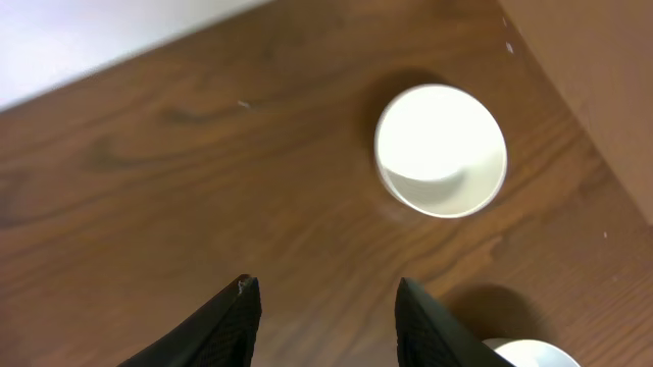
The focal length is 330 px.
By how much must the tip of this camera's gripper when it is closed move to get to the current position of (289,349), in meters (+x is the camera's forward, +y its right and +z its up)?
(0.199, -0.030, -0.114)

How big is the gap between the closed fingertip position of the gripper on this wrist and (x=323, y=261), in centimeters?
21.9

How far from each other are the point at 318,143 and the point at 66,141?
235 millimetres

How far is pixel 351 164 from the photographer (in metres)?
0.330

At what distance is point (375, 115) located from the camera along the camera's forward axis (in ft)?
1.121

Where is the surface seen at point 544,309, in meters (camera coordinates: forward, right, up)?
(0.325, 0.219, -0.127)

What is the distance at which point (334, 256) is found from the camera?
0.312 meters

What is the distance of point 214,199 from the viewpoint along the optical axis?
1.016 ft

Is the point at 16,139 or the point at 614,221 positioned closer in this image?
the point at 16,139

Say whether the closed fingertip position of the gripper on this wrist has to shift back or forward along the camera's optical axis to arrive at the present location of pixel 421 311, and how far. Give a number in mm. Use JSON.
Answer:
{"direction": "back", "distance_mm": 22}

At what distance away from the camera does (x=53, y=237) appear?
28.9cm

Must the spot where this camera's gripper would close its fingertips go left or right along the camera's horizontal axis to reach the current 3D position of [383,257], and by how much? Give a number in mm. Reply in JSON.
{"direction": "right", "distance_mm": 57}

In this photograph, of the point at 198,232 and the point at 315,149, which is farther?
the point at 315,149

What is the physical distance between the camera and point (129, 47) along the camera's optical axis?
319mm

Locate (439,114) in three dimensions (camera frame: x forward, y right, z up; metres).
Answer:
(0.345, 0.121, 0.071)

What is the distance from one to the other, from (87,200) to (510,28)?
47.9 cm

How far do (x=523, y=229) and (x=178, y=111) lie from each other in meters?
0.367

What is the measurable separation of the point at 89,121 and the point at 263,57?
0.177 meters

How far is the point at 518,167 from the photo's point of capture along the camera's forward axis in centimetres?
34.9

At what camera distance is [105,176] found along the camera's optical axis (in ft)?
0.991

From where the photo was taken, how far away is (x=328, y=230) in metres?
0.316

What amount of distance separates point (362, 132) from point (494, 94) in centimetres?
15.7

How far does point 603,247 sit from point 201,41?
46.9cm

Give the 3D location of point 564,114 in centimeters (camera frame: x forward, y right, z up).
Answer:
(36.7, 27.0, 7.6)

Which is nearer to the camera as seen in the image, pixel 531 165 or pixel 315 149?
pixel 315 149
